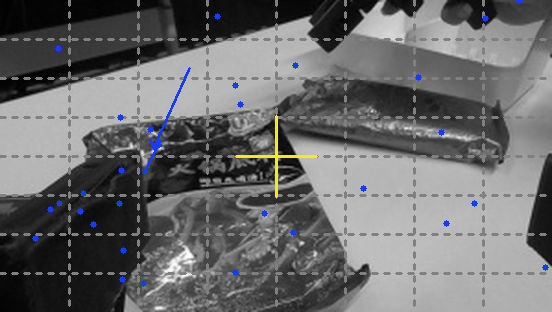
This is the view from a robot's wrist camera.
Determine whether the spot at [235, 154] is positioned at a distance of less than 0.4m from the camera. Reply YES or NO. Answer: YES
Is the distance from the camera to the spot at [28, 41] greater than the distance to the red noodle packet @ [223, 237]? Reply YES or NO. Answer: YES
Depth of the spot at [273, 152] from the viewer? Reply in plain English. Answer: The spot at [273, 152] sits about 0.285m away.
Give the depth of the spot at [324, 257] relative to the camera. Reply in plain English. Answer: About 0.197m from the camera.
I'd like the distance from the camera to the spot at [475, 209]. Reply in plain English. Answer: Approximately 0.264m.
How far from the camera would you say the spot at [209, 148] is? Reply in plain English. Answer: I'd estimate 0.307m.
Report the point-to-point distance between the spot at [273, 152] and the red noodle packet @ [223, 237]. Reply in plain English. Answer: roughly 0.094m
